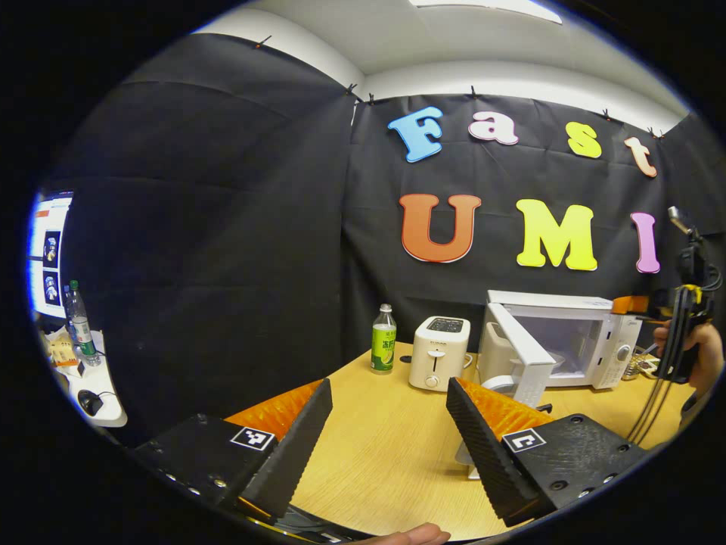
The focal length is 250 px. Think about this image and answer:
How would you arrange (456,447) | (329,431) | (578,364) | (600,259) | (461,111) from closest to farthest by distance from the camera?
1. (456,447)
2. (329,431)
3. (578,364)
4. (600,259)
5. (461,111)

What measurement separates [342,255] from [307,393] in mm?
859

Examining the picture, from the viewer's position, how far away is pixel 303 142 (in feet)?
2.552

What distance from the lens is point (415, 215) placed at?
87.8cm

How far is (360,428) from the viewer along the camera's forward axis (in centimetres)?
33.8

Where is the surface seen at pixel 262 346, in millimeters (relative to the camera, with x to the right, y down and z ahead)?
(-346, 274, 729)

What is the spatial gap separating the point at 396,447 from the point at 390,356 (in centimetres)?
28.6

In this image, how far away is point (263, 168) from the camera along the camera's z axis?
2.266 ft

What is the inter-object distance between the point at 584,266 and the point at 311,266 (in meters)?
1.016

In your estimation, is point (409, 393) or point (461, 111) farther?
point (461, 111)

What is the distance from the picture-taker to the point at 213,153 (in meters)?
0.552

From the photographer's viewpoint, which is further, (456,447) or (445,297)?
(445,297)

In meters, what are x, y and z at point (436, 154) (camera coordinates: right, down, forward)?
(0.290, -0.567, 0.867)

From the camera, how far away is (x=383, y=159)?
0.936m

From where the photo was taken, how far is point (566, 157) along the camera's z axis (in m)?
0.623

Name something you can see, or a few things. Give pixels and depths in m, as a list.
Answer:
- bare worktop (386, 446): 0.288 m
- microwave (582, 332): 0.415 m
- green-label bottle (384, 341): 0.550 m

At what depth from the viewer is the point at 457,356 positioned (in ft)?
1.453

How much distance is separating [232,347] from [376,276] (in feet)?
1.941
